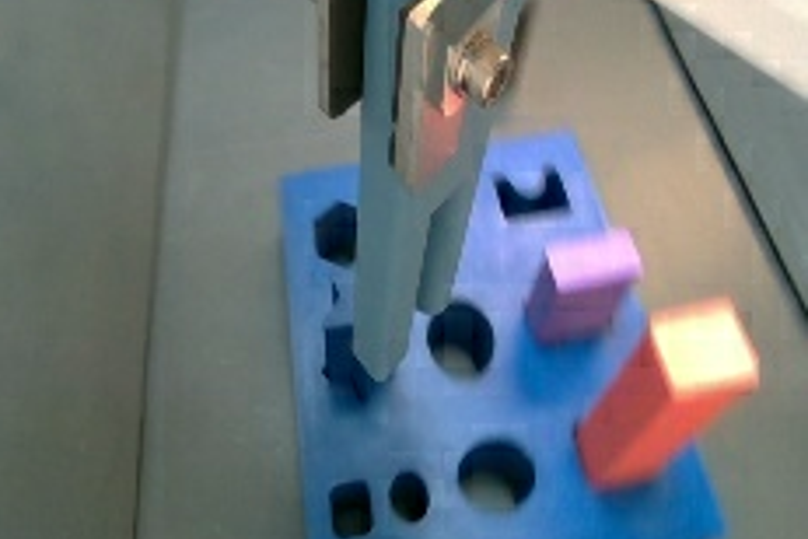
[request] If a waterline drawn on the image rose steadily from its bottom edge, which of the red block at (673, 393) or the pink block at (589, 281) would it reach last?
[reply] the pink block
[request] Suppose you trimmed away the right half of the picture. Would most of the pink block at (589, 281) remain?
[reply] no
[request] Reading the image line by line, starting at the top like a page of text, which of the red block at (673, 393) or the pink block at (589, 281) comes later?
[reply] the red block
